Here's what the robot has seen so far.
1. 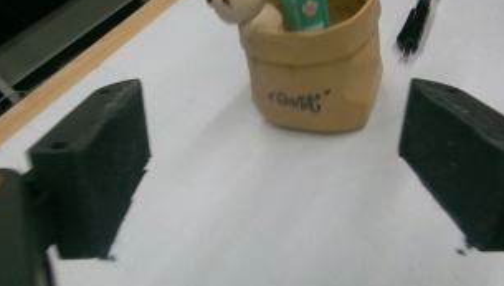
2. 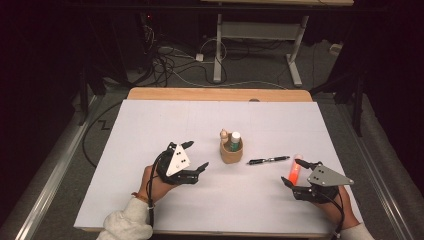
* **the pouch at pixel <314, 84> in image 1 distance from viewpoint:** 0.191 m
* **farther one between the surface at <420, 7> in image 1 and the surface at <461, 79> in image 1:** the surface at <420, 7> in image 1
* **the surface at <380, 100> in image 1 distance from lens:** 0.230 m
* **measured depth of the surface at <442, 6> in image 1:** 0.271 m
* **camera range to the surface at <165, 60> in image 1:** 0.344 m
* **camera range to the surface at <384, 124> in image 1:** 0.216 m
